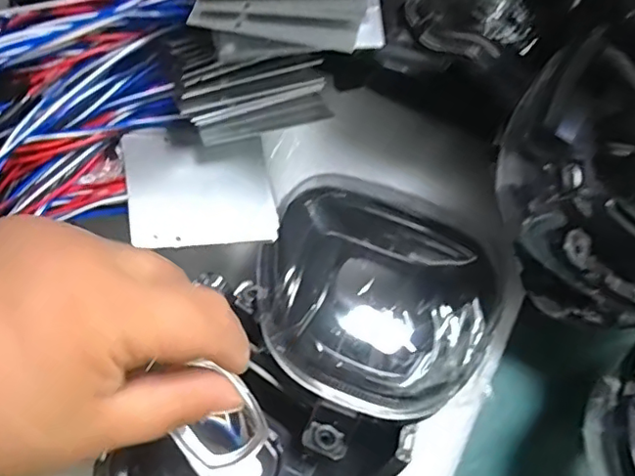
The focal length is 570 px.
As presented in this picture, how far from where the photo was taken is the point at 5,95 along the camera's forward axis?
25.3cm

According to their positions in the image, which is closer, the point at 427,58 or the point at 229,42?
the point at 229,42

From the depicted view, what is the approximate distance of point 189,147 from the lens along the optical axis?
0.281m

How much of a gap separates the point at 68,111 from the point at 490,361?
267 mm

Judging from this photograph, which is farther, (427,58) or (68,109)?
(427,58)

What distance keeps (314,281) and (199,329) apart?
0.320 ft

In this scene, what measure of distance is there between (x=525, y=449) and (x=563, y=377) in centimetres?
4.8

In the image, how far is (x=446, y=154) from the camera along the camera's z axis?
1.323ft

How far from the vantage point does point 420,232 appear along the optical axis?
12.66 inches

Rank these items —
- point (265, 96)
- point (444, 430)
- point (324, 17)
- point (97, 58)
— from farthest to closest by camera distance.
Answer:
point (444, 430) > point (265, 96) > point (97, 58) > point (324, 17)

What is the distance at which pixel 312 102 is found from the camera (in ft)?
0.995

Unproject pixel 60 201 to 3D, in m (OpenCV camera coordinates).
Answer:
(-0.126, -0.018, 0.267)

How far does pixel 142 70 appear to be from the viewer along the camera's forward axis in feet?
0.894

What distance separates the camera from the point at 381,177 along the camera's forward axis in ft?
1.233

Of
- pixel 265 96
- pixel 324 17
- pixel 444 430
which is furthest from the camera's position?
pixel 444 430

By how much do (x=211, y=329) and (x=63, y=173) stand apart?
141 mm

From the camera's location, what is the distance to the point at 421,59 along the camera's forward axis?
0.348 m

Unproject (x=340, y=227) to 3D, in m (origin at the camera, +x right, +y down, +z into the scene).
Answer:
(0.011, -0.006, 0.312)

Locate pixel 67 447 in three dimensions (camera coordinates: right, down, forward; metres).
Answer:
(-0.077, 0.065, 0.166)

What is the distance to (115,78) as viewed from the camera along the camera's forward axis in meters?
0.270

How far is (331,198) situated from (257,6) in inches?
4.53

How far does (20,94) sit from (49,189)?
0.151 ft
